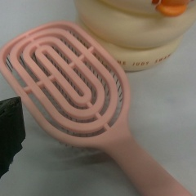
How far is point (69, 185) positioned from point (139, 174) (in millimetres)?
53

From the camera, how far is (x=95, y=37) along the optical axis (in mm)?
148

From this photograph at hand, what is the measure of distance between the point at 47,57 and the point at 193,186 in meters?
0.15

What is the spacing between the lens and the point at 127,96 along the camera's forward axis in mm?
129

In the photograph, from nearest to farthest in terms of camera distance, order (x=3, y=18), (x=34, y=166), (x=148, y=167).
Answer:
(x=148, y=167) < (x=34, y=166) < (x=3, y=18)

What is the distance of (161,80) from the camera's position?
169mm

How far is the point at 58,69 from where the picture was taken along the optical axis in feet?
0.45

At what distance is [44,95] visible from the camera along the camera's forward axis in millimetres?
121

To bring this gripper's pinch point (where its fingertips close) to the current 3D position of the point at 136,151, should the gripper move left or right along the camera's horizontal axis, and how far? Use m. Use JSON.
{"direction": "right", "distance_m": 0.019}

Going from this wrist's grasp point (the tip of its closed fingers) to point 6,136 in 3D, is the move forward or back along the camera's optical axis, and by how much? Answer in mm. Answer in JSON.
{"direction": "back", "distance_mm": 41}

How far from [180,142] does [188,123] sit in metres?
0.02

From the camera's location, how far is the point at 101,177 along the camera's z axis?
13.4 cm

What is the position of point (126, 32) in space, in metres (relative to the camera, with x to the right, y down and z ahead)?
(0.019, -0.046, 0.123)

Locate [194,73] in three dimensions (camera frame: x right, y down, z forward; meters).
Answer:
(0.094, -0.024, 0.174)

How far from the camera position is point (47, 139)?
14.4cm

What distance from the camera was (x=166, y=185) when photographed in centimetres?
11.0

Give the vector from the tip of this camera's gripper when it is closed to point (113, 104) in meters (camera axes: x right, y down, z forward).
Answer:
(0.004, -0.003, 0.013)

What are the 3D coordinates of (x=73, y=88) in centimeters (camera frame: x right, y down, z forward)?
(-1.8, -0.7, 13.3)

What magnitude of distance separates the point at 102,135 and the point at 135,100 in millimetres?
55

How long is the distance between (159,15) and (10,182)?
15.6 cm

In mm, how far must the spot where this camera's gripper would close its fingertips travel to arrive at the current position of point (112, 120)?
23

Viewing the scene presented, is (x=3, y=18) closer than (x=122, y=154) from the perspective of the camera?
No

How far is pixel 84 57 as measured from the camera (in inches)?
5.39

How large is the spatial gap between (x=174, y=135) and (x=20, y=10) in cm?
20.9

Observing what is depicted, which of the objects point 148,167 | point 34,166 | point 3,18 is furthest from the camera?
point 3,18

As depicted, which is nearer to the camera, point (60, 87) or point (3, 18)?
point (60, 87)

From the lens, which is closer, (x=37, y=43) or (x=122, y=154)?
(x=122, y=154)
